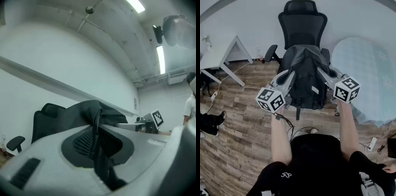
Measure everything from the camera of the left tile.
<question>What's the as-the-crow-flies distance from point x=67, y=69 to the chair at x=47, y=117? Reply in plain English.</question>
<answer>roughly 76.0 centimetres</answer>
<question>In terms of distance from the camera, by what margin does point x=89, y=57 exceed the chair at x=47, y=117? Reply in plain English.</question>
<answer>Depth difference is 51.4 centimetres.</answer>
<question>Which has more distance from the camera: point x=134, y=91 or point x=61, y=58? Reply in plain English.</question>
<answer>Point x=134, y=91 is farther.</answer>
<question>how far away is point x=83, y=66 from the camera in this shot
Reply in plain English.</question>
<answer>About 95.4 centimetres.</answer>
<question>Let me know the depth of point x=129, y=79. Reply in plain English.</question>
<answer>It's 238.9 centimetres away.</answer>
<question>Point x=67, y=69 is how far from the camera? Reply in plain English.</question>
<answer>76.5 centimetres from the camera.</answer>
